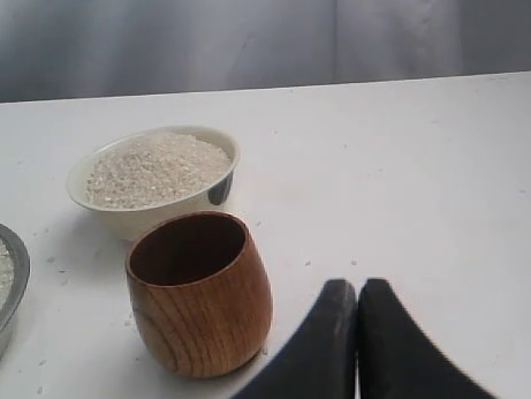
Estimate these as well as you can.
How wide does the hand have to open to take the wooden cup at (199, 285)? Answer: about 72 mm
